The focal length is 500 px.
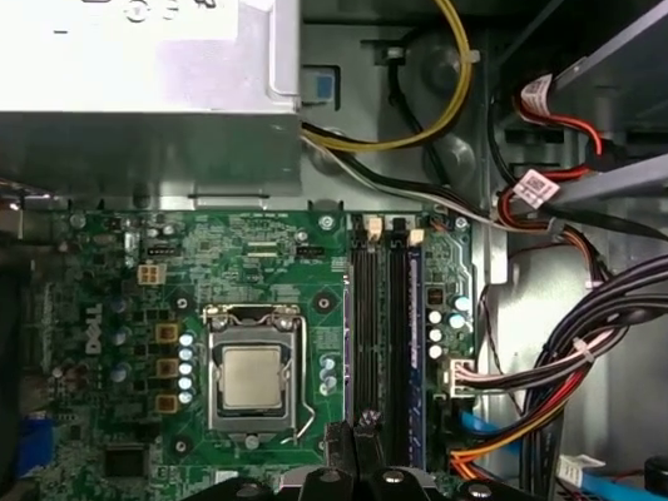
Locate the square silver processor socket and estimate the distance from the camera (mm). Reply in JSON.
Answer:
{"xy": [252, 380], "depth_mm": 256}

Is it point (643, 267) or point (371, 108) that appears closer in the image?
point (643, 267)

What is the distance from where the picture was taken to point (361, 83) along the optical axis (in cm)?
28.3

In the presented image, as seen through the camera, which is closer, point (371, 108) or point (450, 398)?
point (450, 398)

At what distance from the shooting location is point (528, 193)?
0.684ft

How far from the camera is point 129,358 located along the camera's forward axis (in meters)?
0.259

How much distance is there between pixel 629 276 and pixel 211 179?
18.8 centimetres

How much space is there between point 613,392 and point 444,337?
11.6 centimetres

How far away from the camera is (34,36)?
0.122m

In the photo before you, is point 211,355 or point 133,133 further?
point 211,355

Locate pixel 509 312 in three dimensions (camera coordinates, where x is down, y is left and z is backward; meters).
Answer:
(0.036, -0.101, -0.287)

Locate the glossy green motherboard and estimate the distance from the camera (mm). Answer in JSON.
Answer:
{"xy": [110, 317], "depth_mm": 259}

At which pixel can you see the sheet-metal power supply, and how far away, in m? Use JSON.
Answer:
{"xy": [98, 53], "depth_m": 0.123}

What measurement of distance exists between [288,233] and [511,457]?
0.161 m

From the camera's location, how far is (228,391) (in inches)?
10.05

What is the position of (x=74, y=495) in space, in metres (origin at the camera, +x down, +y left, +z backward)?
(0.128, 0.136, -0.254)

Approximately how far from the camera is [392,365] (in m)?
0.261

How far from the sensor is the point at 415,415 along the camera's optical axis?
0.809 ft

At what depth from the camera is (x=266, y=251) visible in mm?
265

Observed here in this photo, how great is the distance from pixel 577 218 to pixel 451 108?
7.1 centimetres
